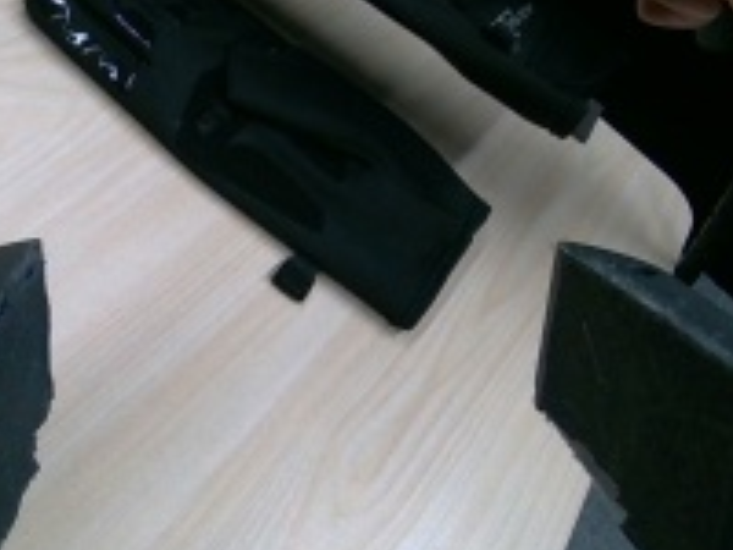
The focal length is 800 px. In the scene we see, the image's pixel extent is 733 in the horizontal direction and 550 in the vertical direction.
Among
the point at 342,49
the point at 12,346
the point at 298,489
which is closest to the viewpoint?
the point at 12,346

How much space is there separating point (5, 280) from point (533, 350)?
10.73 inches

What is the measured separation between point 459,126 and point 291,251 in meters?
0.140

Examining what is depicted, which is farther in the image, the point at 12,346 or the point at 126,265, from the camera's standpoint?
the point at 126,265

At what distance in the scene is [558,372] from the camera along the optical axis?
103mm

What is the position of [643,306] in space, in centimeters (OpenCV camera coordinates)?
(2.8, 0.3, 8.7)

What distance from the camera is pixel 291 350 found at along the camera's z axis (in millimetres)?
267

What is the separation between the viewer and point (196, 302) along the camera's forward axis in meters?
0.256

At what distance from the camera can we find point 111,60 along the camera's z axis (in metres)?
0.282

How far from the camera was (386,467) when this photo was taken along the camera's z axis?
0.263 metres

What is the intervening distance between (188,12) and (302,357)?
0.152 meters

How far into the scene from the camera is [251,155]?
298 millimetres

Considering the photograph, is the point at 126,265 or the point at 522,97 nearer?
the point at 126,265

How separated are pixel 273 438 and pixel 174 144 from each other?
11.2cm

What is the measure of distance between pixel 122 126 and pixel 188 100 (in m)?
0.027

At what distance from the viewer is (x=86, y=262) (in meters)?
0.241

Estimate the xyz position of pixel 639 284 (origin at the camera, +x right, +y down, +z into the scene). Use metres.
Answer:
(0.028, 0.001, 0.091)

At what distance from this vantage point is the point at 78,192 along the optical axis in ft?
0.832

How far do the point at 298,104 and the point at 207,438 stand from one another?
14.6cm

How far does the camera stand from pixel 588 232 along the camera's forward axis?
40.2 cm

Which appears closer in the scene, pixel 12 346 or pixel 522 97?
pixel 12 346

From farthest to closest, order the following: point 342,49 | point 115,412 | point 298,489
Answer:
point 342,49, point 298,489, point 115,412

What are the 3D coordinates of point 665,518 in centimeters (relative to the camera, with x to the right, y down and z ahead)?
(2.9, 2.4, 8.5)
